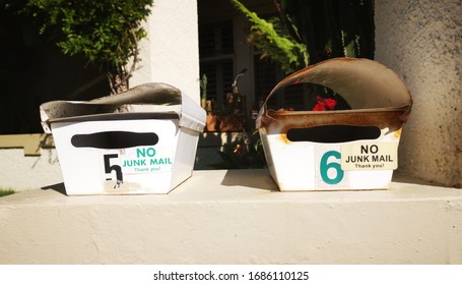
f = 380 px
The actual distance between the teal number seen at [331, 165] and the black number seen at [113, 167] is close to 52.5cm.
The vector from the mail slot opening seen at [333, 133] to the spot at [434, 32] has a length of 35.5cm.
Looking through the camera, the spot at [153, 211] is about 83.2cm away.
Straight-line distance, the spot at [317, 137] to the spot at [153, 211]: 41.7cm.
